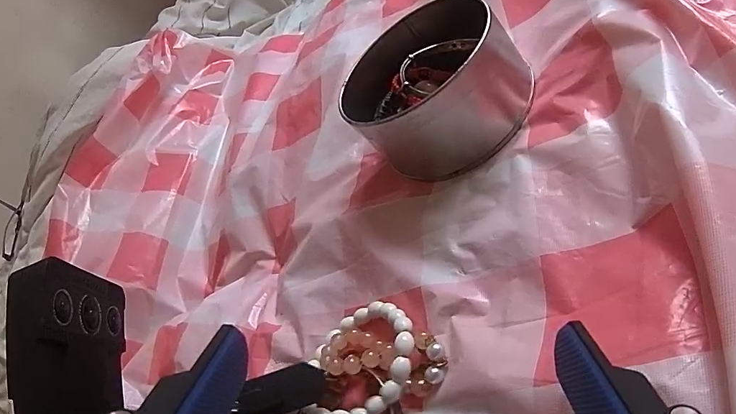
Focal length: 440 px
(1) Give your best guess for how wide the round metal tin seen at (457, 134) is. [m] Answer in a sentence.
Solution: The width across the round metal tin seen at (457, 134) works out to 0.089 m.
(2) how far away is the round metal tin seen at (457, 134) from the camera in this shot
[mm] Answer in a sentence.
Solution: The round metal tin seen at (457, 134) sits 208 mm from the camera.
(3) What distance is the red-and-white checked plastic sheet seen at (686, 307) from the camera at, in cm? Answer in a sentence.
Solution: From the viewpoint of this photo, the red-and-white checked plastic sheet seen at (686, 307) is 10.8 cm away.
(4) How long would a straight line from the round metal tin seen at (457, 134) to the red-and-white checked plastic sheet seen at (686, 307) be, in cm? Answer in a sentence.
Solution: Taking depth into account, the round metal tin seen at (457, 134) and the red-and-white checked plastic sheet seen at (686, 307) are 13.2 cm apart.
